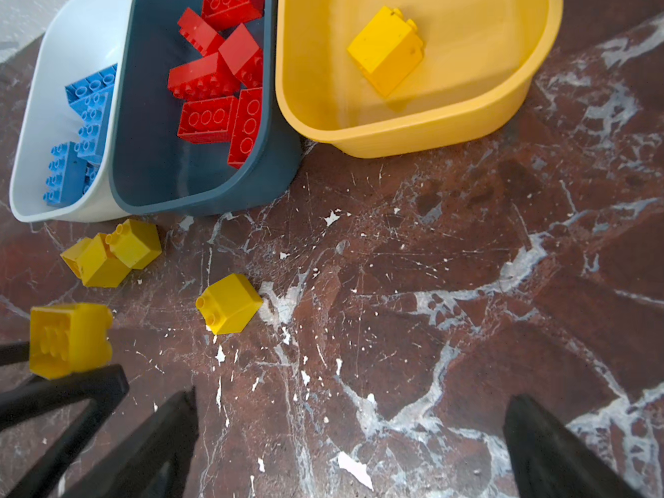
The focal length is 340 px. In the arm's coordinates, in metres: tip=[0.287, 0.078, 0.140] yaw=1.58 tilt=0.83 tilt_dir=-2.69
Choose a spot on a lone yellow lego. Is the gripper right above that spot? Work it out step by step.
Lone yellow lego: at (229, 303)
Going straight down, the gripper lands at: (439, 356)
Error right in the image ≈ -0.150 m
Error up in the image ≈ 0.030 m
Image right, in the arm's axes = (cos(yaw), sin(yaw)) = (cos(1.58), sin(1.58)) = (-0.009, 1.000)
Image up, in the arm's axes = (-sin(yaw), cos(yaw)) = (-1.000, -0.009)
Move = error right × image right + error up × image up = -0.150 × (-0.009, 1.000) + 0.030 × (-1.000, -0.009) = (-0.029, -0.150) m
Goal = tip + move = (0.287, 0.078) + (-0.029, -0.150) = (0.258, -0.072) m
Distance to move = √((-0.029)² + (-0.150)²) = 0.153 m
Lined up (within 0.02 m)? 0.153 ≥ 0.02, so no
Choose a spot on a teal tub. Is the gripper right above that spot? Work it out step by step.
Teal tub: at (153, 68)
Going straight down, the gripper lands at: (439, 356)
Error right in the image ≈ -0.249 m
Error up in the image ≈ 0.238 m
Image right, in the arm's axes = (cos(yaw), sin(yaw)) = (cos(1.58), sin(1.58)) = (-0.009, 1.000)
Image up, in the arm's axes = (-sin(yaw), cos(yaw)) = (-1.000, -0.009)
Move = error right × image right + error up × image up = -0.249 × (-0.009, 1.000) + 0.238 × (-1.000, -0.009) = (-0.236, -0.251) m
Goal = tip + move = (0.287, 0.078) + (-0.236, -0.251) = (0.051, -0.173) m
Distance to move = √((-0.236)² + (-0.251)²) = 0.345 m
Lined up (within 0.02 m)? 0.345 ≥ 0.02, so no
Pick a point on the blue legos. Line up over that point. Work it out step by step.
Blue legos: at (90, 116)
Going straight down, the gripper lands at: (439, 356)
Error right in the image ≈ -0.327 m
Error up in the image ≈ 0.204 m
Image right, in the arm's axes = (cos(yaw), sin(yaw)) = (cos(1.58), sin(1.58)) = (-0.009, 1.000)
Image up, in the arm's axes = (-sin(yaw), cos(yaw)) = (-1.000, -0.009)
Move = error right × image right + error up × image up = -0.327 × (-0.009, 1.000) + 0.204 × (-1.000, -0.009) = (-0.201, -0.329) m
Goal = tip + move = (0.287, 0.078) + (-0.201, -0.329) = (0.086, -0.251) m
Distance to move = √((-0.201)² + (-0.329)²) = 0.386 m
Lined up to begin with (within 0.02 m)? 0.386 ≥ 0.02, so no
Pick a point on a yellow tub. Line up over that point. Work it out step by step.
Yellow tub: at (477, 6)
Going straight down, the gripper lands at: (439, 356)
Error right in the image ≈ 0.043 m
Error up in the image ≈ 0.226 m
Image right, in the arm's axes = (cos(yaw), sin(yaw)) = (cos(1.58), sin(1.58)) = (-0.009, 1.000)
Image up, in the arm's axes = (-sin(yaw), cos(yaw)) = (-1.000, -0.009)
Move = error right × image right + error up × image up = 0.043 × (-0.009, 1.000) + 0.226 × (-1.000, -0.009) = (-0.226, 0.041) m
Goal = tip + move = (0.287, 0.078) + (-0.226, 0.041) = (0.061, 0.119) m
Distance to move = √((-0.226)² + 0.041²) = 0.230 m
Lined up to begin with (within 0.02 m)? 0.230 ≥ 0.02, so no
